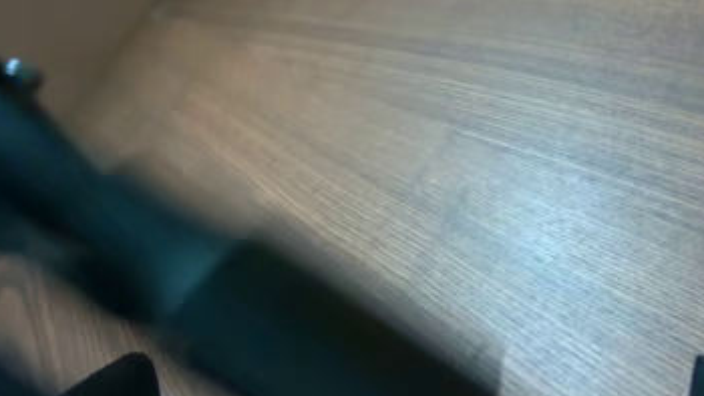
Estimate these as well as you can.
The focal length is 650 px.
* **the point at (x=694, y=35) depth:** 30 centimeters
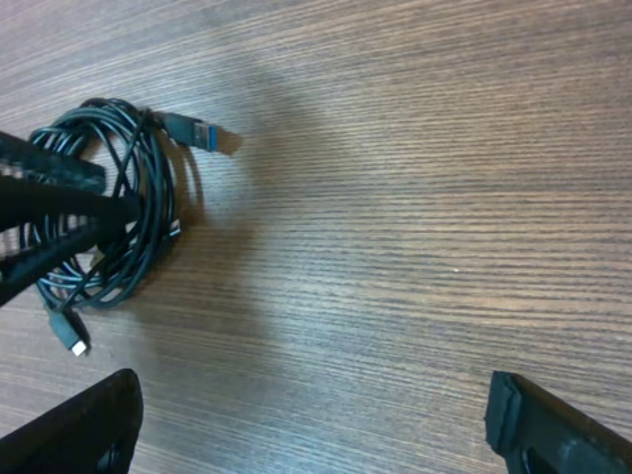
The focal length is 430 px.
* **the point at (x=328, y=29) depth:** 21 centimeters
